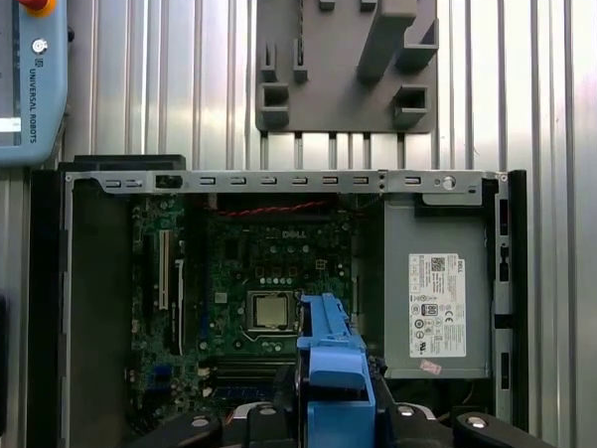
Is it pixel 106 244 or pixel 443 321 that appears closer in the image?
pixel 443 321

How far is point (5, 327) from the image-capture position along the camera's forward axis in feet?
1.489

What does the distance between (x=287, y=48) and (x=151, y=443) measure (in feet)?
1.433

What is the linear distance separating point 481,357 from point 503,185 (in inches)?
5.07

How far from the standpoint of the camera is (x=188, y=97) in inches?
18.06

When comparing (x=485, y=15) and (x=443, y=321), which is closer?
(x=443, y=321)

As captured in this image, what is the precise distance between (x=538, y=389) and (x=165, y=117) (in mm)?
533

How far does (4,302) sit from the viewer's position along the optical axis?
1.487 ft

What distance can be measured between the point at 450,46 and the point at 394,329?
346 millimetres

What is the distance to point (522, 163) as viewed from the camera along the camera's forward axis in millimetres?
448

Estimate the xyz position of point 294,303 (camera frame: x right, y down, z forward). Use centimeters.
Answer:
(-0.4, 8.7, 43.0)

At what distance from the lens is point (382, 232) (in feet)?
0.991

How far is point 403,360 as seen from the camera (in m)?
0.291

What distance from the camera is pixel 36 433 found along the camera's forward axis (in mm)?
278

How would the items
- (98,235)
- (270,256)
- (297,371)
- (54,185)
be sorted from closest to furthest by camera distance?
(297,371), (54,185), (98,235), (270,256)

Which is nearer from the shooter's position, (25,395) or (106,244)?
(106,244)

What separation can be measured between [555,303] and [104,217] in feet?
1.609

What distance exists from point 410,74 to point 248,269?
11.37 inches

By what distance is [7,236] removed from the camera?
45.8cm

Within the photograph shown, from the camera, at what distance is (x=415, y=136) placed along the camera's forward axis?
0.452 m

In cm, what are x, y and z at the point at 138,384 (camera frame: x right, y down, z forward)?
(-17.6, 17.7, 43.1)

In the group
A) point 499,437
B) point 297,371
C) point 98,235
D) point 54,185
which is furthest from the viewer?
point 98,235

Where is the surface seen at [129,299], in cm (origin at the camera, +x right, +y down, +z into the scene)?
(-18.6, 8.3, 43.4)
